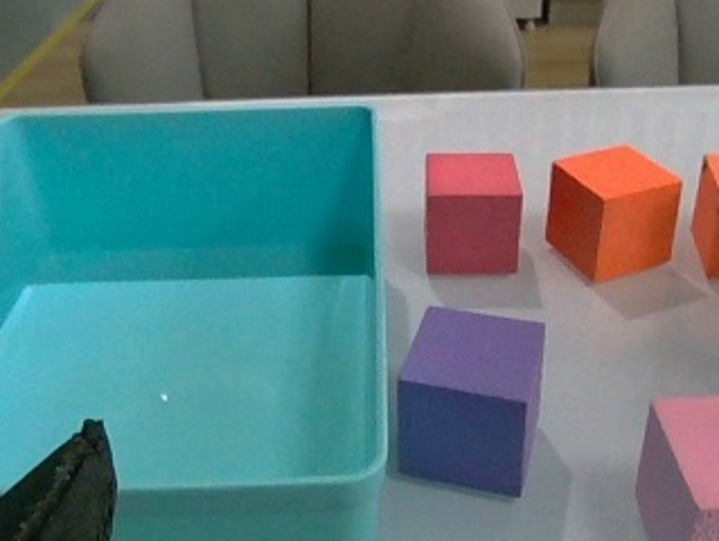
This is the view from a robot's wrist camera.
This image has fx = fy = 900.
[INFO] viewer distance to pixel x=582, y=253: 56.9 centimeters
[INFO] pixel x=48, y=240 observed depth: 60.1 centimeters
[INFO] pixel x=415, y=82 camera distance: 100.0 centimeters
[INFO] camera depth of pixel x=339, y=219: 59.7 centimeters
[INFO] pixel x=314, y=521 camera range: 30.9 centimeters
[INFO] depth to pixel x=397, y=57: 100.9 centimeters
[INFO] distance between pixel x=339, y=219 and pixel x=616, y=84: 48.0 centimeters
